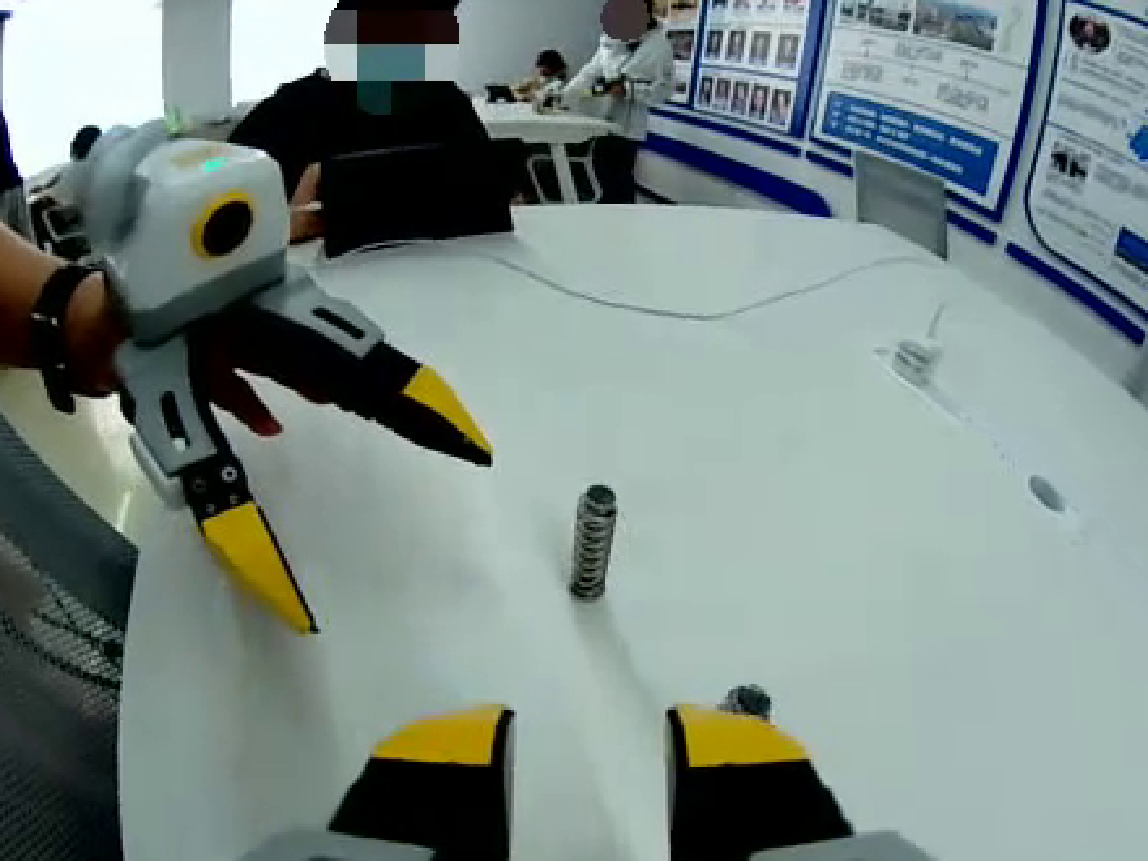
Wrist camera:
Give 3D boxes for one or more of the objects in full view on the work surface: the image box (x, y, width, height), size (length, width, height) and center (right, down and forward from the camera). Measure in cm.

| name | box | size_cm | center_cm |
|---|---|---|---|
| metal spring | [569, 485, 49, 115] | [1.3, 1.1, 5.7] | [0.7, 4.9, 21.6] |

